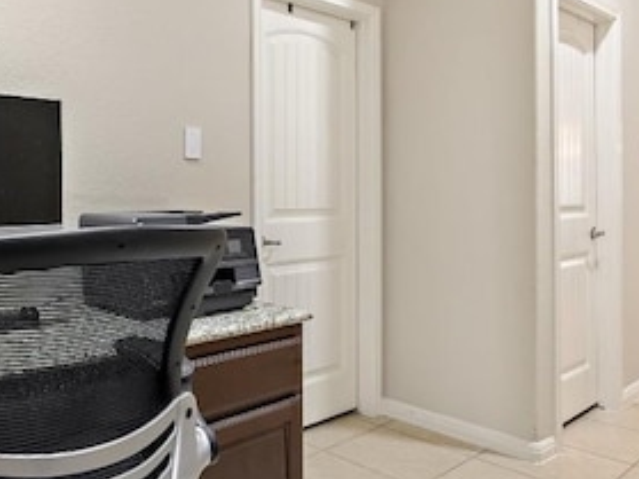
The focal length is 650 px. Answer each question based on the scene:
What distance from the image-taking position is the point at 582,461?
3226 millimetres

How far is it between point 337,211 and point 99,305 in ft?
7.97

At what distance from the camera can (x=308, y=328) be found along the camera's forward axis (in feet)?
10.8

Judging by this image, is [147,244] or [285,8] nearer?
[147,244]

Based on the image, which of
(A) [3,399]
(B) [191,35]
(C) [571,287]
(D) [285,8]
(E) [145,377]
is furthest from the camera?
(C) [571,287]

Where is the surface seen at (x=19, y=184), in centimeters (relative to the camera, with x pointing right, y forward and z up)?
(-85, 170, 16)

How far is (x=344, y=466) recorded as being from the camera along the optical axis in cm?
294

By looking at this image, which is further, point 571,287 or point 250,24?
point 571,287

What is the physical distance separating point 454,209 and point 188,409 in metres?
2.33

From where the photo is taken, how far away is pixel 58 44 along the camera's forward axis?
2045 millimetres

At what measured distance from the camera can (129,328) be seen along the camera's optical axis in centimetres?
112

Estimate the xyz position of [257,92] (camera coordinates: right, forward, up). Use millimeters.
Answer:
(-284, 2804, 641)

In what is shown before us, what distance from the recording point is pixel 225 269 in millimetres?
1986

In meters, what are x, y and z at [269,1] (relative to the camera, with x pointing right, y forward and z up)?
(-0.25, 2.96, 1.10)

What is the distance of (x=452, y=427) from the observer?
3396mm

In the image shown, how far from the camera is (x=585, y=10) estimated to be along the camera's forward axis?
142 inches

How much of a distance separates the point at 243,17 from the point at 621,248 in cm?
251

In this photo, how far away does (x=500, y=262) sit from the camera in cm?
324

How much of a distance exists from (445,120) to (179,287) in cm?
244

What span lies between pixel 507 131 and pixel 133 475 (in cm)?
251

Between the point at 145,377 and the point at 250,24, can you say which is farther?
the point at 250,24

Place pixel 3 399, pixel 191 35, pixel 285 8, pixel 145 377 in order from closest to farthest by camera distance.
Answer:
pixel 3 399, pixel 145 377, pixel 191 35, pixel 285 8

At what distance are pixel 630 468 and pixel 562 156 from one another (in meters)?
1.42
